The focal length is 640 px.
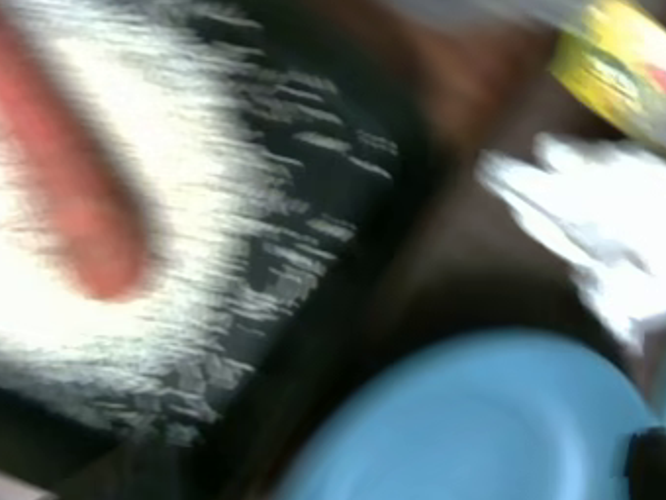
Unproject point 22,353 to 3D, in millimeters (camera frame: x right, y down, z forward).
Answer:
(-113, 38, 246)

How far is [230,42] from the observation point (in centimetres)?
24.7

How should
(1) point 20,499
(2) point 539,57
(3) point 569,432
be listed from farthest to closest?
1. (3) point 569,432
2. (2) point 539,57
3. (1) point 20,499

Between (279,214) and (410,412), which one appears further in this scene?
(410,412)

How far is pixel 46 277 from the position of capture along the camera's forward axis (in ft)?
0.794

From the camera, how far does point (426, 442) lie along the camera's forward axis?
1.005ft

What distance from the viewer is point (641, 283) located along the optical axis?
0.961 feet

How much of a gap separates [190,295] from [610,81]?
0.711 ft

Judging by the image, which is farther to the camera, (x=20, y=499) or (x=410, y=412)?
(x=410, y=412)

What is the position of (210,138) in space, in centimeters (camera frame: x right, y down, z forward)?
(-4.7, -4.3, 25.2)

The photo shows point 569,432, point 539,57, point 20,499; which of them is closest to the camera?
point 20,499

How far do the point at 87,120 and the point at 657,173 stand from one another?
8.97 inches

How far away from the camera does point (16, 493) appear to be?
0.851 feet

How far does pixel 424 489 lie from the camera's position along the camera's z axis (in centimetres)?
31.1

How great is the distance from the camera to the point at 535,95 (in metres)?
0.290

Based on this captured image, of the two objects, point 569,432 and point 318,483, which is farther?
point 569,432

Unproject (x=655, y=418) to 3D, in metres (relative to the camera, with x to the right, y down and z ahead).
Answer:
(0.179, 0.094, 0.337)

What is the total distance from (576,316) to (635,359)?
0.051 m

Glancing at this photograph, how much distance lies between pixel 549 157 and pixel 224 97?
0.142 meters

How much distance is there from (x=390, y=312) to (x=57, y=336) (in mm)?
135

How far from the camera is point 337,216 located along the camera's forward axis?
0.898 feet

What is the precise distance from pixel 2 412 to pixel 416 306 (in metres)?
0.168

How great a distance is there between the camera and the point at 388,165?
27.6cm
